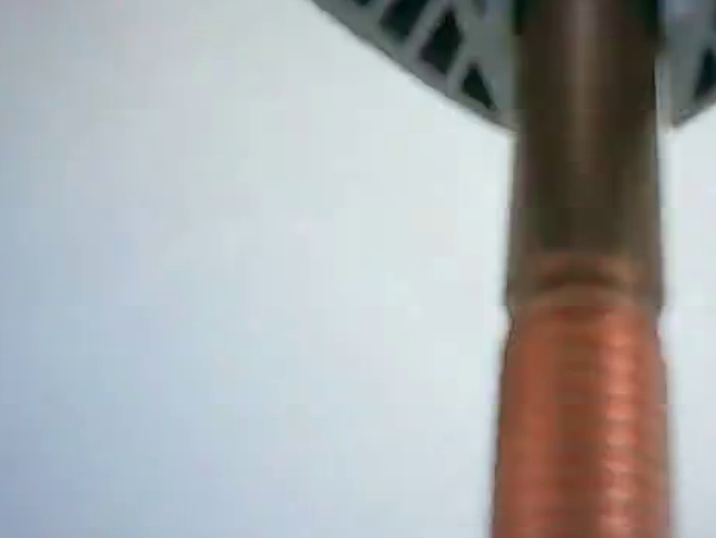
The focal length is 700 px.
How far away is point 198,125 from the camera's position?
0.549 ft

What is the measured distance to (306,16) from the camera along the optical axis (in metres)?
0.15

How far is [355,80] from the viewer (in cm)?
15.8

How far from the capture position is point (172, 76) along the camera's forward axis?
0.16 metres

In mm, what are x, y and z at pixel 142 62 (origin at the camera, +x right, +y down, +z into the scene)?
(-49, -47, 161)

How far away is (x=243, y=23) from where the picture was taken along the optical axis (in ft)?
0.51

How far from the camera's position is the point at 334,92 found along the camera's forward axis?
0.16 metres

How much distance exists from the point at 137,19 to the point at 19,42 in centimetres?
2.9

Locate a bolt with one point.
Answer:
(586, 472)

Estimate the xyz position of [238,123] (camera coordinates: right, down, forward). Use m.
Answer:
(-0.028, -0.034, 0.166)

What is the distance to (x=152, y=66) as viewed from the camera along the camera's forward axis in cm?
16.1

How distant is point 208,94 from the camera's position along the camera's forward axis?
16.3 cm

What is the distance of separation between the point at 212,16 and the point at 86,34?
29 millimetres

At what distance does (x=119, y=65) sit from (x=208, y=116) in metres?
0.02
